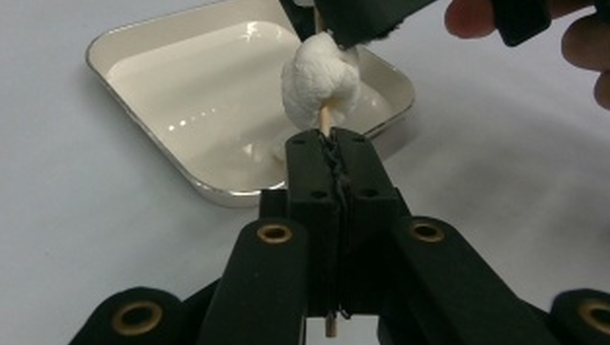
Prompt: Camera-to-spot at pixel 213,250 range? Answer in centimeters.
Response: 18.1

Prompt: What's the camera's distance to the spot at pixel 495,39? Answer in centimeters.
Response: 35.2

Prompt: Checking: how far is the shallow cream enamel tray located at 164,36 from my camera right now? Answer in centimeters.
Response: 26.7

